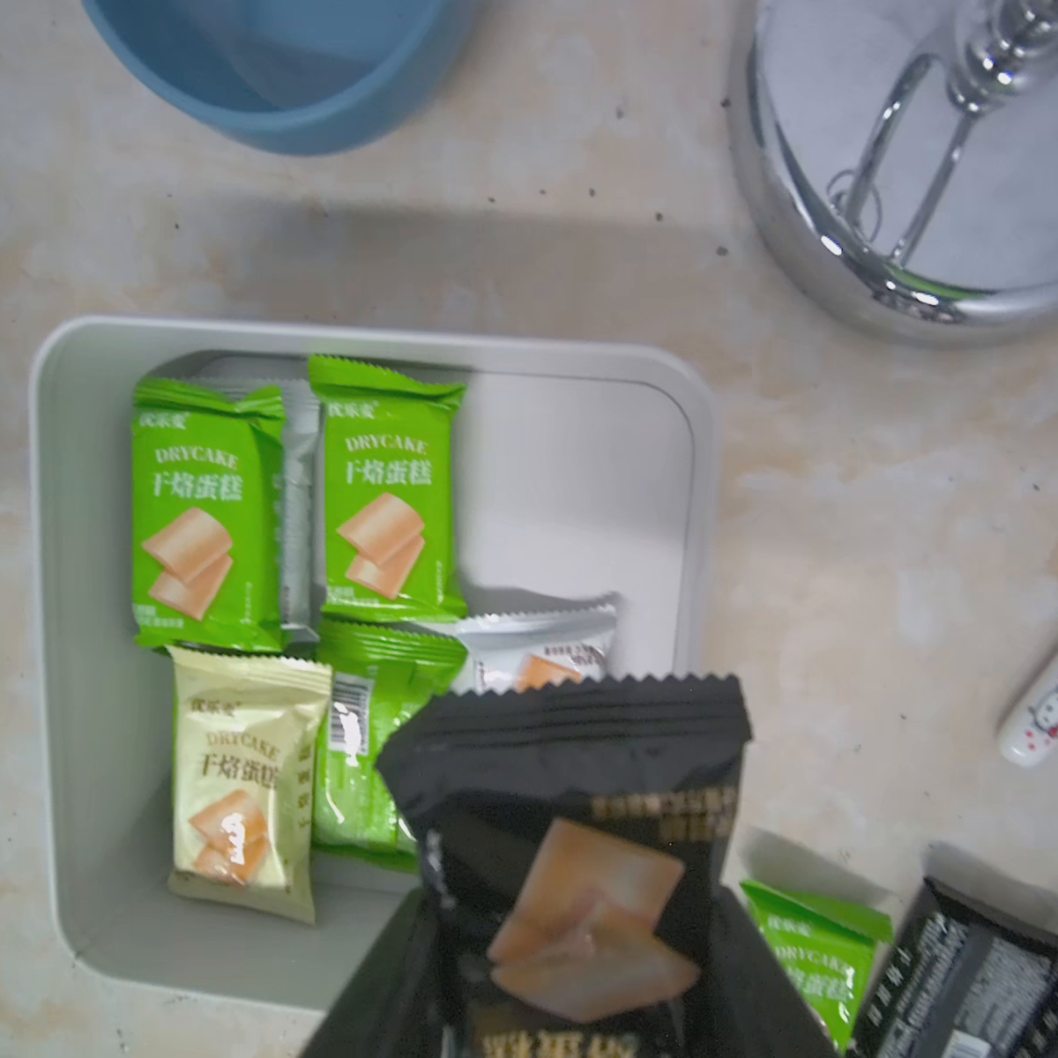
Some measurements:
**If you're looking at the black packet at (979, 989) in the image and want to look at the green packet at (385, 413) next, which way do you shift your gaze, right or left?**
Left.

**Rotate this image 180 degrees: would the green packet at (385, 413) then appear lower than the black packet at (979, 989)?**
Yes.

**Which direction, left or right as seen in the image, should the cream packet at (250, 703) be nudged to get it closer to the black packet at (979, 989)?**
Right.

